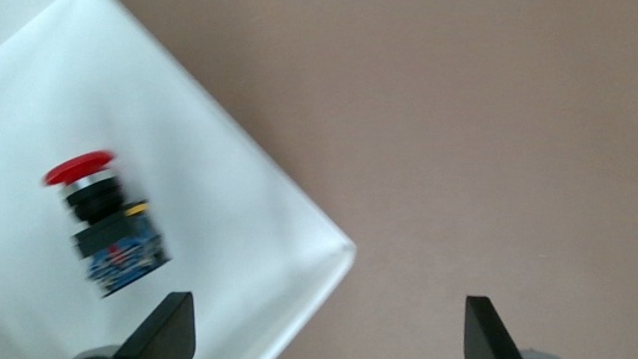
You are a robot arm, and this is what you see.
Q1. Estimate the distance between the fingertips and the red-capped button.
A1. 18.7 cm

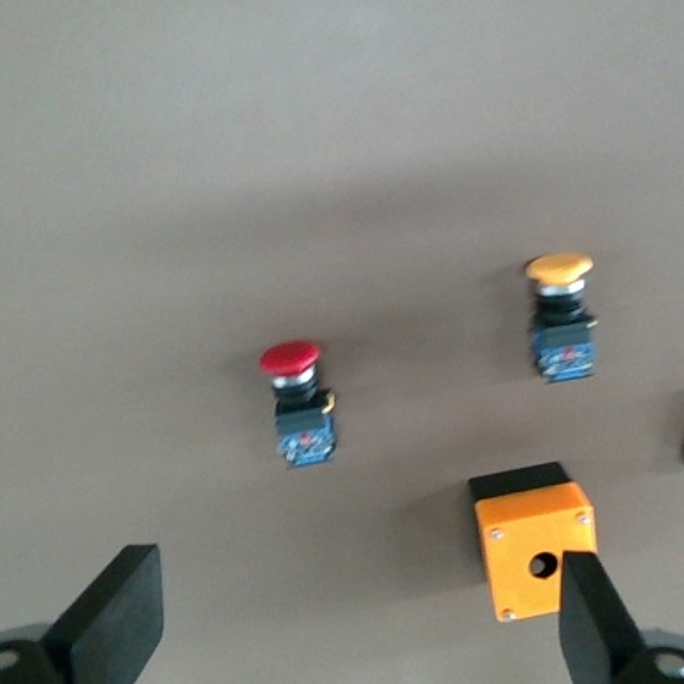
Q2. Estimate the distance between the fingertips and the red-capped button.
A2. 28.4 cm

